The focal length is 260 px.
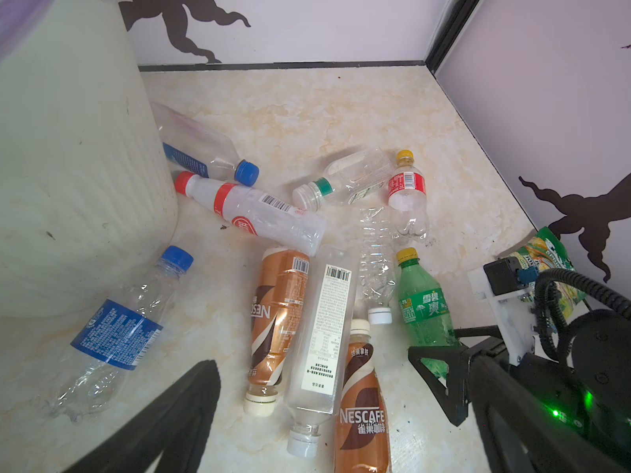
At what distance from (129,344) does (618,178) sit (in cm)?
74.9

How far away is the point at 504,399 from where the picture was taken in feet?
0.239

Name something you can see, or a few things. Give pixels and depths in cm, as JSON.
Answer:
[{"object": "small plastic bottles", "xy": [262, 213], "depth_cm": 33.7}]

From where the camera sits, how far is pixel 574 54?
0.422m

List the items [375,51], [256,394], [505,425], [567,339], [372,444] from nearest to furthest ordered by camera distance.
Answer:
[505,425], [567,339], [372,444], [256,394], [375,51]

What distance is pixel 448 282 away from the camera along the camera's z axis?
1.360 feet

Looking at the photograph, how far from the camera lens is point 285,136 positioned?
462 millimetres

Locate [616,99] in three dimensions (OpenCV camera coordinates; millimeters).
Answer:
(513, -216, 387)

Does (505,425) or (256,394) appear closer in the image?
(505,425)

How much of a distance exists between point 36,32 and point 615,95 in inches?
27.45

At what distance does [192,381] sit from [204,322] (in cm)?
26.7

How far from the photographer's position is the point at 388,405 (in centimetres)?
33.2

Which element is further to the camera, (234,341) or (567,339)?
(234,341)

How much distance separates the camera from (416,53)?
66.5 centimetres

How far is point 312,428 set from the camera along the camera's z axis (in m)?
0.273

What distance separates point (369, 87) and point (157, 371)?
58.5 cm

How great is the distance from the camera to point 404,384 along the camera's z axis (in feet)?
1.132

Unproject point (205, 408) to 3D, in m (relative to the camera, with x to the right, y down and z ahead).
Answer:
(-0.036, 0.053, 0.094)
